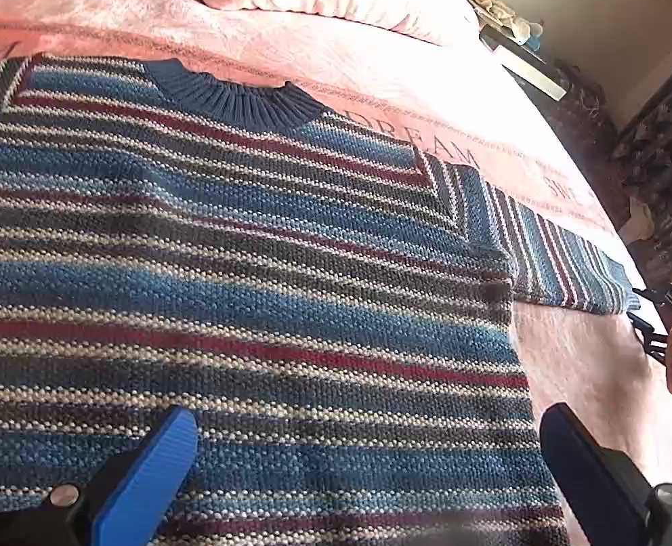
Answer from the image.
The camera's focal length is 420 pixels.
depth at point (604, 53) (centimetres): 190.7
distance from camera to point (574, 166) (centimetres): 83.2
nearer of point (318, 522) and point (574, 133): point (318, 522)
point (574, 133) to point (318, 522) straight line (centimetres): 255.7
more distant of point (374, 209) / point (101, 118): point (374, 209)
